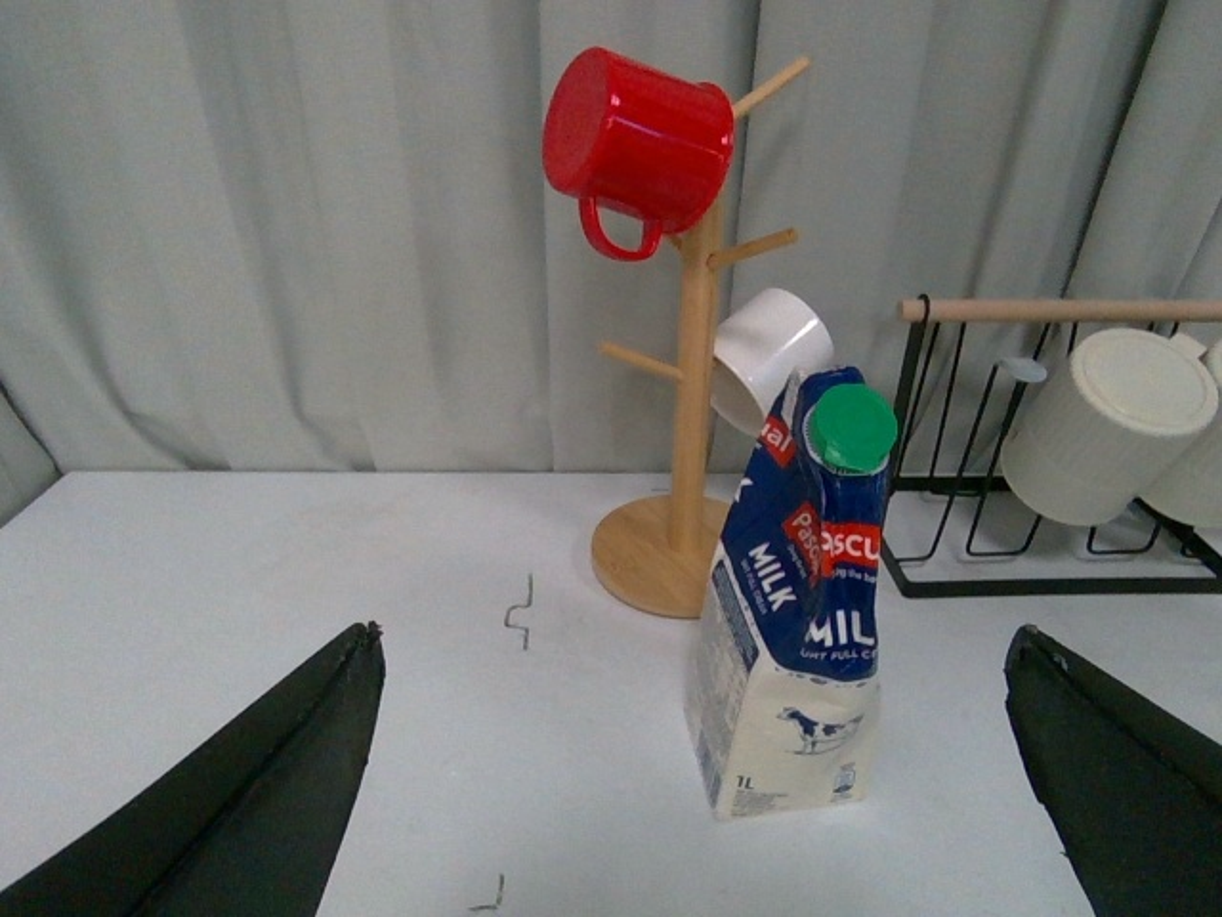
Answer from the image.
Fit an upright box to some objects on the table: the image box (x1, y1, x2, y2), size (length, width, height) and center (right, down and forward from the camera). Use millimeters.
1. blue milk carton: [685, 367, 897, 818]; [93, 61, 206]; [69, 69, 319] mm

